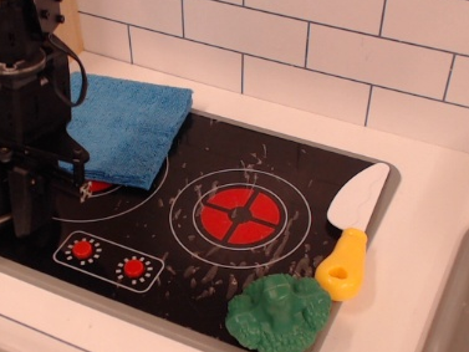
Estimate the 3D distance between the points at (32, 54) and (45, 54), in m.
0.01
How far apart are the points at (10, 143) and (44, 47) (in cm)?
5.7
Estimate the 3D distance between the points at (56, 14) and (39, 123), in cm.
6.1
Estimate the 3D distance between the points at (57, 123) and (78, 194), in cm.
4.8
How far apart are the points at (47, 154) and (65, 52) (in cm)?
6.0
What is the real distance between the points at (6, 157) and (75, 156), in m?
0.05
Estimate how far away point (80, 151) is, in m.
0.42
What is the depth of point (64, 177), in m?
0.43
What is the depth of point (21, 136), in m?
0.42
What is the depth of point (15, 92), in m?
0.40
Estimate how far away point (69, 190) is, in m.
0.43
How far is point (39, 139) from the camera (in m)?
0.42
